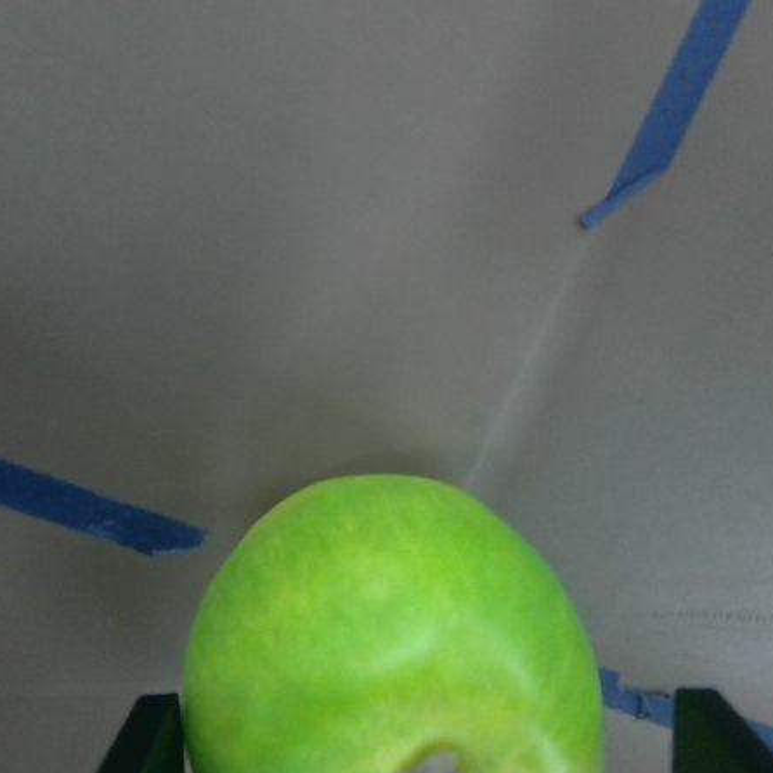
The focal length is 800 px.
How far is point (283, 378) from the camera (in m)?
0.175
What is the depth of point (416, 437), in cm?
18.2
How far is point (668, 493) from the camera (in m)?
0.193
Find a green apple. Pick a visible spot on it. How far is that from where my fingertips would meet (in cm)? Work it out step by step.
Where the fingertips would meet: at (422, 707), depth ~ 16.0 cm
Green apple: at (392, 675), depth ~ 13.4 cm
Ahead = object depth - fingertip depth = 13.4 - 16.0 = -2.6 cm
Right of the fingertips ~ -0.7 cm
Down from the fingertips ~ -1.5 cm
Straight-line distance = sqrt(ahead**2 + right**2 + down**2) = sqrt((-2.6)**2 + (-0.7)**2 + (-1.5)**2) = 3.1 cm
